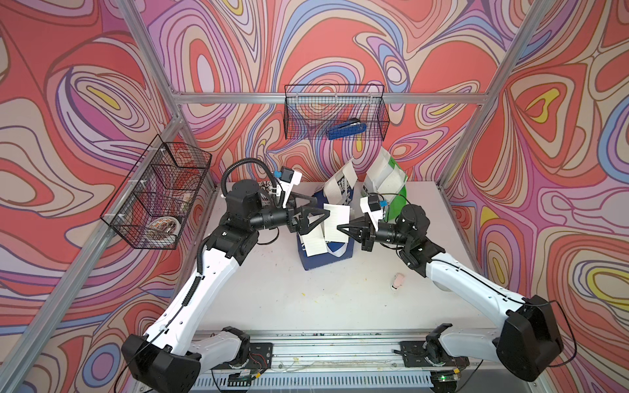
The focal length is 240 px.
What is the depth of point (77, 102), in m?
0.560
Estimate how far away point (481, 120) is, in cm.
96.1
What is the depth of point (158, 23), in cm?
73.5
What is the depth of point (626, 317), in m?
0.523
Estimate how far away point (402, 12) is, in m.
0.744
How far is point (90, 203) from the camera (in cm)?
59.8
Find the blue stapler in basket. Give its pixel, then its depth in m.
(353, 125), 0.902 m
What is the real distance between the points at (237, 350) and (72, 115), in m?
0.691
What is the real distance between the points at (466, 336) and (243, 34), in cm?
106.9
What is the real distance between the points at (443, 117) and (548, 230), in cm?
55.4
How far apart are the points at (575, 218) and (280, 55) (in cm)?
98.7
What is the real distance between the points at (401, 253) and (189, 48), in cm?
92.6
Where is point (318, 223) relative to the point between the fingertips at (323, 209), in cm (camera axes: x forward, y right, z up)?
-5.3, -1.3, -3.2
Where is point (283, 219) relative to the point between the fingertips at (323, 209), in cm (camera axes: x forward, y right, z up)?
-4.8, -9.6, -2.4
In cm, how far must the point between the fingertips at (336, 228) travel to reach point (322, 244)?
14.2
